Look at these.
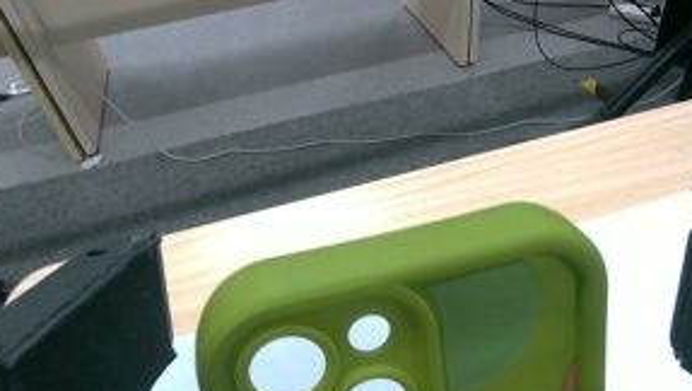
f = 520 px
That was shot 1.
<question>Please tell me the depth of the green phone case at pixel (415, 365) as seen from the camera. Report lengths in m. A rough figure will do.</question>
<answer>0.1 meters</answer>
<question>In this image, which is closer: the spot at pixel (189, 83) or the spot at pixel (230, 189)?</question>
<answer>The spot at pixel (230, 189)</answer>
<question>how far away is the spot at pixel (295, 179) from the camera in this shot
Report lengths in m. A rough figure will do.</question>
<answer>1.4 meters</answer>
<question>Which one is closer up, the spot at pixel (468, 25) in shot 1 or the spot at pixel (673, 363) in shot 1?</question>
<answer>The spot at pixel (673, 363) in shot 1</answer>
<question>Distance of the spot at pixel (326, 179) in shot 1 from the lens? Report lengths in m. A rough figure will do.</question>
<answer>1.4 meters</answer>
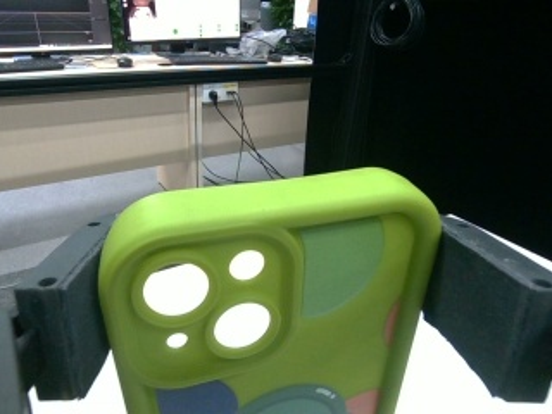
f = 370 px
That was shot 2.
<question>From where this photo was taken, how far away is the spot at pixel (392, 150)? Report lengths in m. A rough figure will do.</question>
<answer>1.5 meters</answer>
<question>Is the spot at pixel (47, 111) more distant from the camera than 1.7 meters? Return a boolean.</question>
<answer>False</answer>
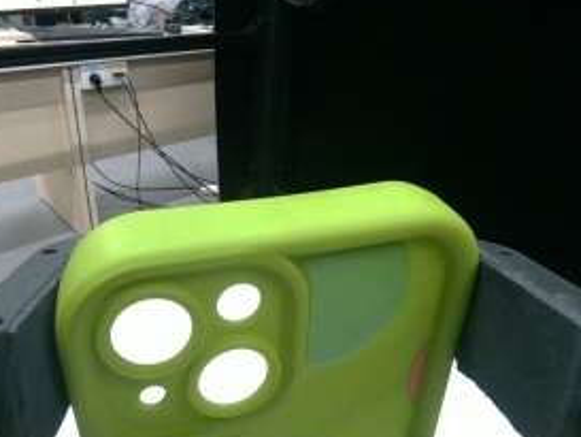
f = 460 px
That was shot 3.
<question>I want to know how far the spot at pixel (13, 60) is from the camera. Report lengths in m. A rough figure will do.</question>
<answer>0.9 meters</answer>
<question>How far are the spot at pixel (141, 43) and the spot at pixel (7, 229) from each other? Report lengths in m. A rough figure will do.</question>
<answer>1.2 meters</answer>
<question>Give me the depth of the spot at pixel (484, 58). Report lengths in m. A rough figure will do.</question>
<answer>1.1 meters</answer>
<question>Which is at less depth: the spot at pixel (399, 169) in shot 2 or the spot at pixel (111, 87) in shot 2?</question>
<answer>The spot at pixel (111, 87) in shot 2</answer>
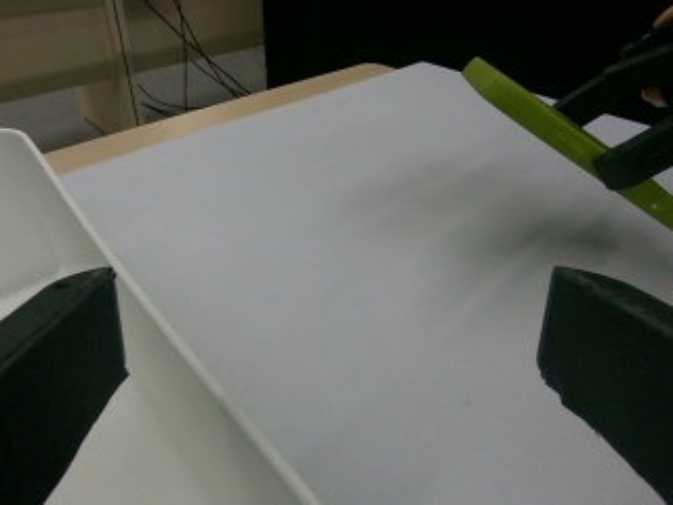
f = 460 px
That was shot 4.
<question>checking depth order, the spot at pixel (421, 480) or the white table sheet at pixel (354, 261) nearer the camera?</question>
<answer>The spot at pixel (421, 480)</answer>
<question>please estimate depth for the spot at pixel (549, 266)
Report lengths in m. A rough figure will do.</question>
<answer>0.3 meters</answer>
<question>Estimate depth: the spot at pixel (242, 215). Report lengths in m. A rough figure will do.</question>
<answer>0.3 meters</answer>
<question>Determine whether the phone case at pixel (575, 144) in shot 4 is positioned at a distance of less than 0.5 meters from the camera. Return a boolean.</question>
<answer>True</answer>
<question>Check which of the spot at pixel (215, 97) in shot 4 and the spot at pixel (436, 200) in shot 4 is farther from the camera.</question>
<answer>The spot at pixel (215, 97) in shot 4</answer>
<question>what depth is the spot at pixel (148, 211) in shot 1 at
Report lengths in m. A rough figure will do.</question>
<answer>1.3 meters</answer>
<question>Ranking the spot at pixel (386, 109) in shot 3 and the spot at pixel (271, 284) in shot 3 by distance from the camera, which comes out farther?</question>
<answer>The spot at pixel (386, 109) in shot 3</answer>
